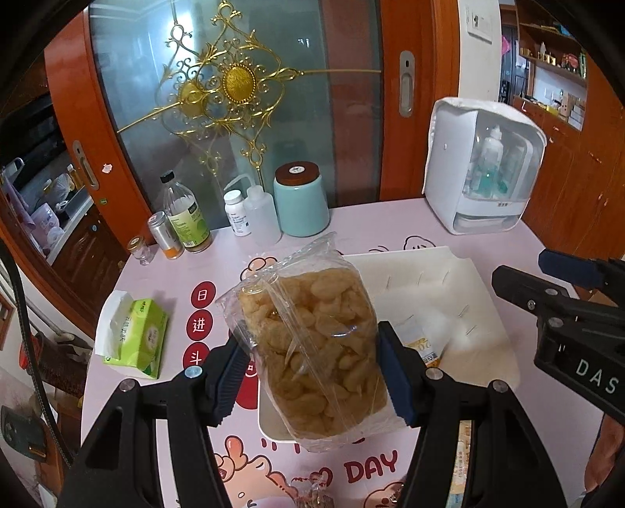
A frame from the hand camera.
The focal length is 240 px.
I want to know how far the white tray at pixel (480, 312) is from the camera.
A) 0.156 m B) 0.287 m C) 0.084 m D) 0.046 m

B) 0.287 m

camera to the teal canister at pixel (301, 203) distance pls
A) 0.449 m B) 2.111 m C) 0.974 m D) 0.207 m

A) 0.449 m

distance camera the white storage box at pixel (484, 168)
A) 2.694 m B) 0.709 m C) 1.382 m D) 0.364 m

D) 0.364 m

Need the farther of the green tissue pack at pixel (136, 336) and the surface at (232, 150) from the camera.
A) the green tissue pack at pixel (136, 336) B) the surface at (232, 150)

B) the surface at (232, 150)

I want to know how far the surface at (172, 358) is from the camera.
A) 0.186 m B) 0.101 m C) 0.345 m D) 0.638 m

C) 0.345 m

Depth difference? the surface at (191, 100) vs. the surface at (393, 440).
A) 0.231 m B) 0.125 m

B) 0.125 m

